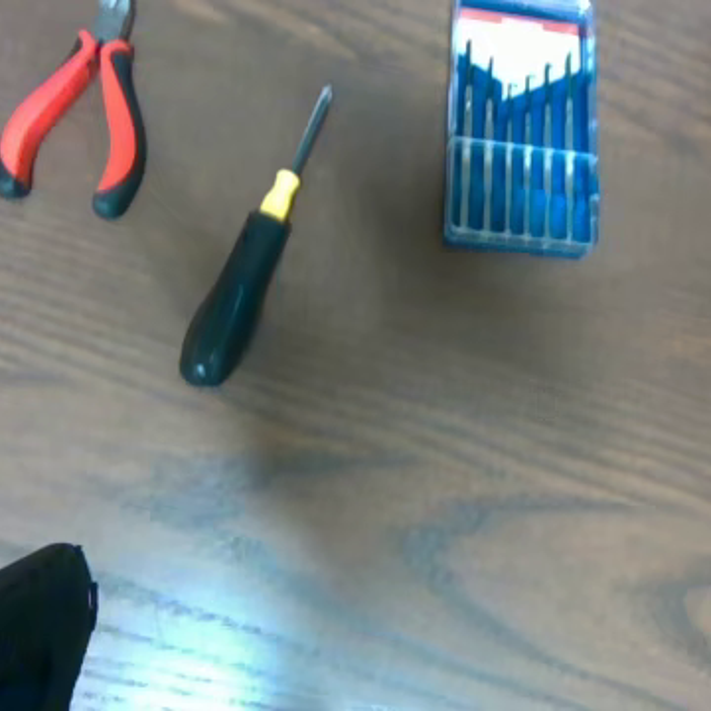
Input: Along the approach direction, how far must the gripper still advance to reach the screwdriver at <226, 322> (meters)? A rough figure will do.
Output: 0.17 m
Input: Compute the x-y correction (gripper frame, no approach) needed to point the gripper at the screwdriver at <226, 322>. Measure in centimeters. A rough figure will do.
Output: left 7 cm, then down 3 cm
